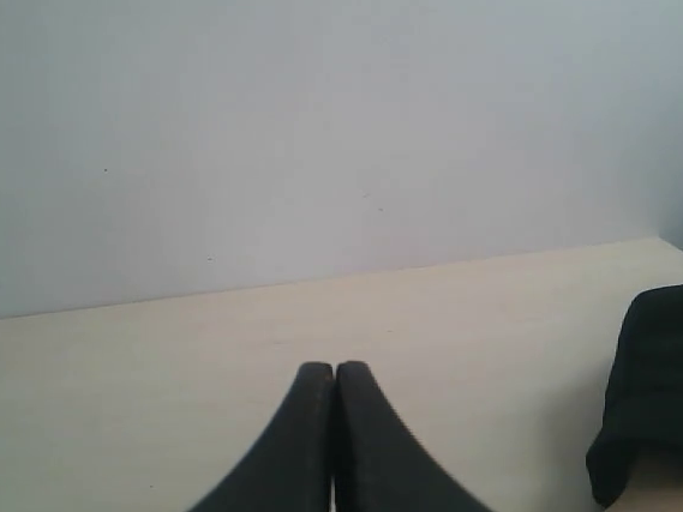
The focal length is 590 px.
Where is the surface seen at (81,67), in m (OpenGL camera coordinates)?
(-0.271, 0.196, -0.611)

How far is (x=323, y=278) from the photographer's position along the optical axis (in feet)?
2.388

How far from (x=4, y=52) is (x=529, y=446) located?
613 mm

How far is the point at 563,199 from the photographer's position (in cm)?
71.5

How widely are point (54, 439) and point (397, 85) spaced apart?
1.554ft

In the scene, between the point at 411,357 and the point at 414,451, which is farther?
the point at 411,357

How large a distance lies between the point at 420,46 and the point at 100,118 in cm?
35.2

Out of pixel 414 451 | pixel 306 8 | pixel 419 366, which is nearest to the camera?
pixel 414 451

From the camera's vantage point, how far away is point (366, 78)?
2.092ft

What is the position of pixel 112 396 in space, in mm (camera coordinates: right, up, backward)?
(-206, -126, -535)

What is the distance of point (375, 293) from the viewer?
67.4 centimetres

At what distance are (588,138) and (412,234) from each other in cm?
22.8

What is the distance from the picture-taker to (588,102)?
0.669 m

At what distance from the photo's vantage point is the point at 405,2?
0.610 m

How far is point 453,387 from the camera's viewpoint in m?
0.500

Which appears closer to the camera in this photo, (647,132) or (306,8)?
(306,8)

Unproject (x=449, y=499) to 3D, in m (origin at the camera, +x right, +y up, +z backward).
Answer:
(0.013, -0.029, -0.072)

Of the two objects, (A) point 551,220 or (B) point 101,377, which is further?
(A) point 551,220

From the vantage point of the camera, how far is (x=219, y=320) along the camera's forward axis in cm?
64.9

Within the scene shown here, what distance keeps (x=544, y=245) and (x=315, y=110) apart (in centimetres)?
32.8

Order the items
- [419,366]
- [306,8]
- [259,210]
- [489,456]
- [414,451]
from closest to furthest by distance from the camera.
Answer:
[414,451] → [489,456] → [419,366] → [306,8] → [259,210]

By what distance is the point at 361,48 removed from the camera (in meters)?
0.625

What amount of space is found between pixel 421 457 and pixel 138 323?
0.627 metres
